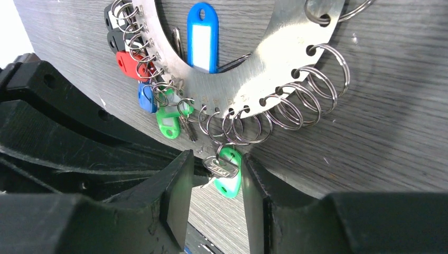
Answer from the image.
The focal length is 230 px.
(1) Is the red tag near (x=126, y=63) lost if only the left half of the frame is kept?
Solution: no
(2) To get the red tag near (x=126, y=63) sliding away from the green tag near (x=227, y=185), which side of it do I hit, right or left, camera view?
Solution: right
